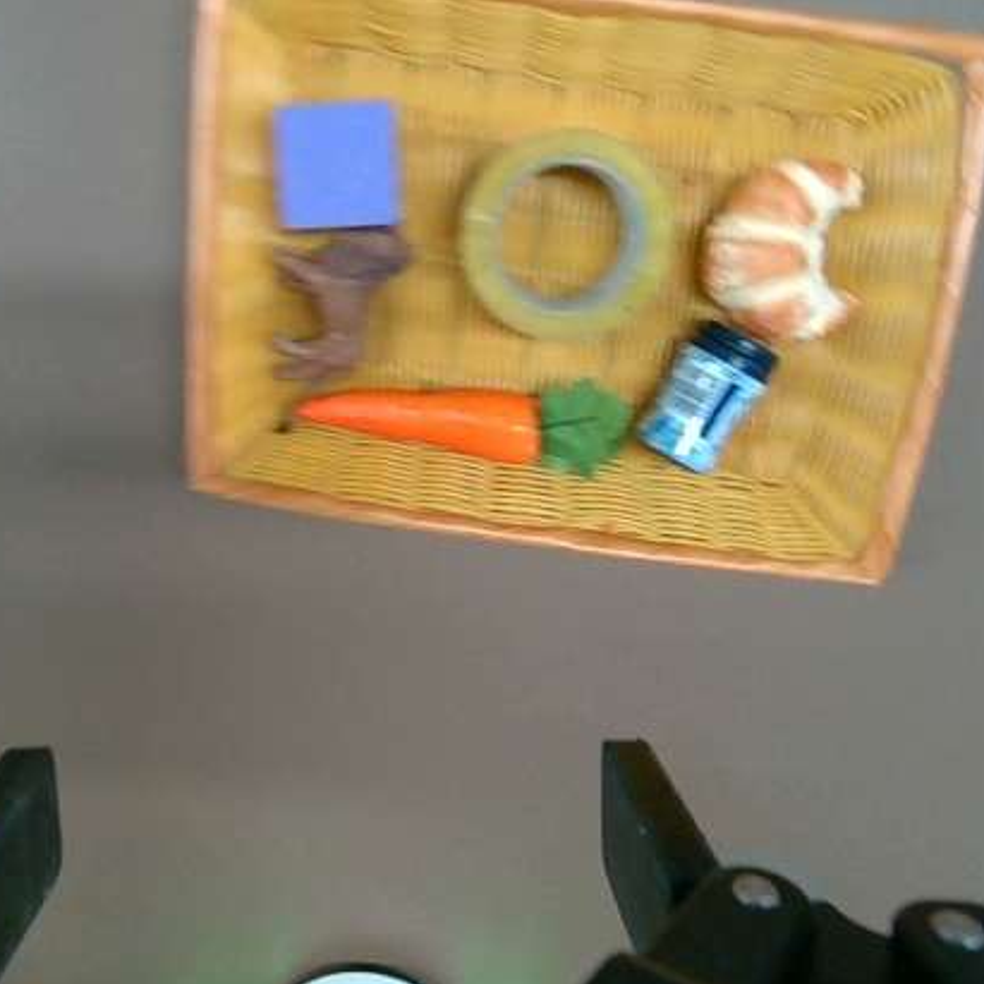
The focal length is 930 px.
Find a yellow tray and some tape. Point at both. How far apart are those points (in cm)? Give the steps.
Yellow tray: pixel (719, 92), depth ≈ 50.3 cm
Tape: pixel (587, 314), depth ≈ 50.0 cm
Gap in the image plane ≈ 14.2 cm
Depth gap = 50.3 - 50.0 = 0.3 cm
Straight-line distance = √(gap in the image plane² + depth gap²) = √(14.2² + 0.3²) = 14.2 cm
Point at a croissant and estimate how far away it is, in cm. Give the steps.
Position in the image: (762, 254)
Opposite edges: (778, 339), (785, 162)
Size in pixels = √((785 - 778)² + (339 - 162)²) = 177 px
Actual size ≈ 9.4 cm
Distance from the camera = focal length · actual size / size in pixels = 930 · 9.4 / 177 = 49.4 cm
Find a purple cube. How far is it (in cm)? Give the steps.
Position in the image: (336, 147)
Opposite edges: (333, 104), (339, 226)
Size in pixels = √((339 - 333)² + (226 - 104)²) = 122 px
Actual size ≈ 6.0 cm
Distance from the camera = focal length · actual size / size in pixels = 930 · 6.0 / 122 = 45.7 cm
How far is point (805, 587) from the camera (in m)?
0.576
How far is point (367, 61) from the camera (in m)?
0.513
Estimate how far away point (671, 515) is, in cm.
53.4
